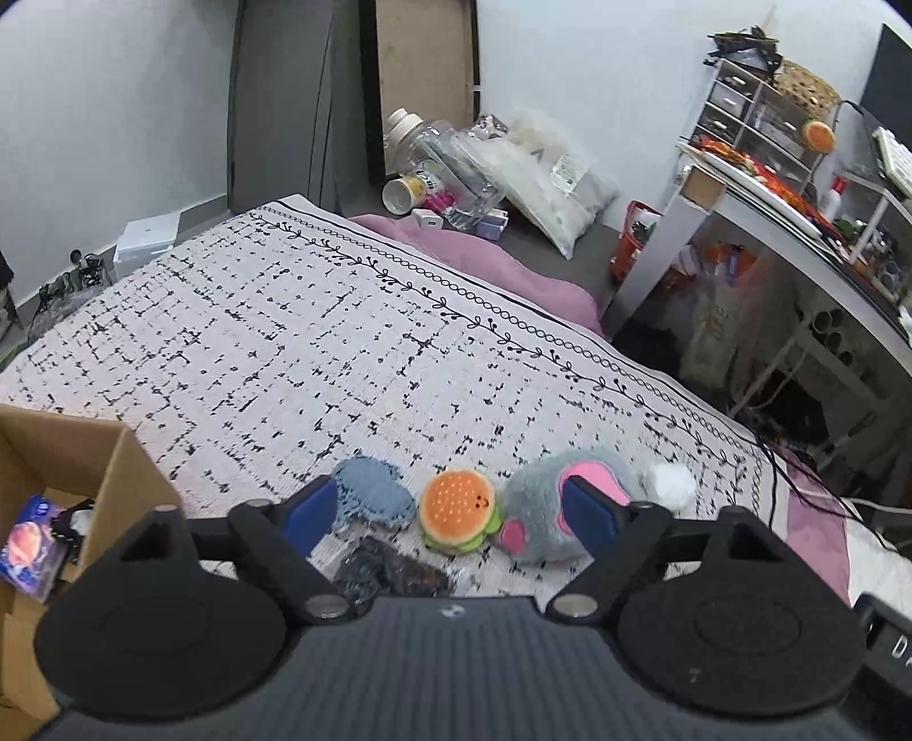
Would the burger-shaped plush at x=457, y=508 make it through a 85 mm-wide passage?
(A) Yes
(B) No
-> A
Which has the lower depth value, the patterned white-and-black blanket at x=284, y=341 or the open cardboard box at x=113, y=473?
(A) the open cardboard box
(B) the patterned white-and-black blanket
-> A
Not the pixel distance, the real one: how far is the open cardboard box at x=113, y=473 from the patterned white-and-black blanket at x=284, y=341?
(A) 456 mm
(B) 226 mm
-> B
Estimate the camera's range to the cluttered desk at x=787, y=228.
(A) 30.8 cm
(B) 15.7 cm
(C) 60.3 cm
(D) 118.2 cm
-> A
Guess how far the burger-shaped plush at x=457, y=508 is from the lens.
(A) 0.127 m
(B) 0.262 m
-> B
